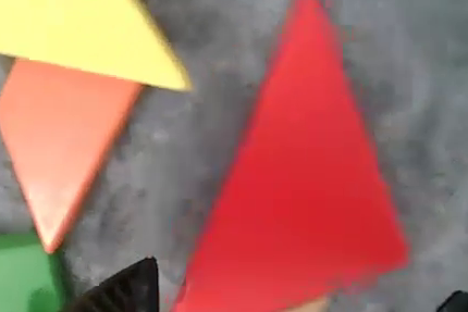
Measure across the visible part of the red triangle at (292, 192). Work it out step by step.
Actual size: about 4.5 cm
Endpoints: (231, 168), (403, 237)
Apparent size = sqrt((403 - 231)^2 + (237 - 168)^2) = 185 px
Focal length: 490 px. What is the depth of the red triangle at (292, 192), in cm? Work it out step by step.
Distance = focal length * actual size / apparent size = 490 * 4.5 / 185 = 11.9 cm
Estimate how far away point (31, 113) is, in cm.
10.7
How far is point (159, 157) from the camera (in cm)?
12.1
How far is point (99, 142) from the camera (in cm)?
10.8
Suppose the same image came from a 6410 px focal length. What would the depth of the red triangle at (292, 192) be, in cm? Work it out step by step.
Distance = focal length * actual size / apparent size = 6410 * 4.5 / 185 = 155.9 cm
